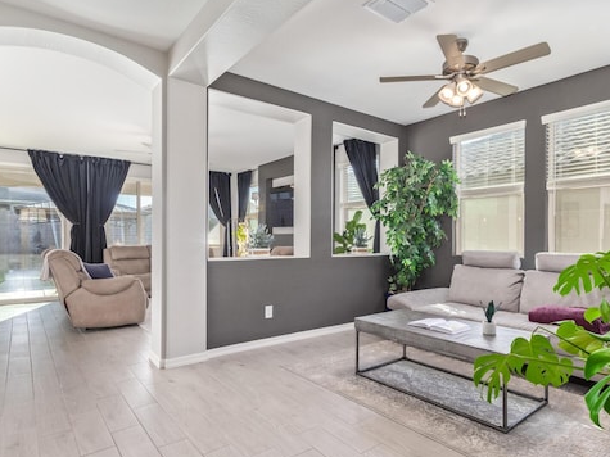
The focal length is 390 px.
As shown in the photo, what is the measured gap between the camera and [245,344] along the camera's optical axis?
156 inches

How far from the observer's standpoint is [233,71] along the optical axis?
384 cm

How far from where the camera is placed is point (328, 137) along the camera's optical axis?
4.58m

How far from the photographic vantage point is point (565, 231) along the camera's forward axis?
3.68 meters

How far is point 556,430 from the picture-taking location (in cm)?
210

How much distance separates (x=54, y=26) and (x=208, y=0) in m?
1.21

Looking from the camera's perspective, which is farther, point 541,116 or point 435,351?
point 541,116

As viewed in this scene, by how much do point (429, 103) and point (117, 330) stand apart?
4.38m

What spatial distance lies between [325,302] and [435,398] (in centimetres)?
210

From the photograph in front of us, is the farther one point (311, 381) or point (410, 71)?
point (410, 71)

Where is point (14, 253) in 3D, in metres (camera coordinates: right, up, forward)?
(-4.98, -0.44, 7.29)

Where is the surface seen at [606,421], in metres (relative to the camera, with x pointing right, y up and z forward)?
(1.92, -1.23, 2.27)

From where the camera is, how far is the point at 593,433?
2.04 m

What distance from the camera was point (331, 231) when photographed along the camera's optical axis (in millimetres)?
4622

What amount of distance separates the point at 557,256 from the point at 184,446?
3392 millimetres

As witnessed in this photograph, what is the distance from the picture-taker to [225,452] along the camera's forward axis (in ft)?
6.80

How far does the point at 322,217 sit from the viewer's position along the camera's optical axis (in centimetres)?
453

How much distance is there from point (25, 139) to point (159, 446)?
6.26 m

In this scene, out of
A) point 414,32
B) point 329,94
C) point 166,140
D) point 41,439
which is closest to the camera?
point 41,439

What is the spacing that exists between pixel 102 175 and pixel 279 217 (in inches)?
135

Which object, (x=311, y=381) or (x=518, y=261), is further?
(x=518, y=261)

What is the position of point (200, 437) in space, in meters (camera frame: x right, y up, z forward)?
(-0.58, -1.18, 2.24)

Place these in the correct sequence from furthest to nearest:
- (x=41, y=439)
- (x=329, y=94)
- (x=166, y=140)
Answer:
(x=329, y=94)
(x=166, y=140)
(x=41, y=439)
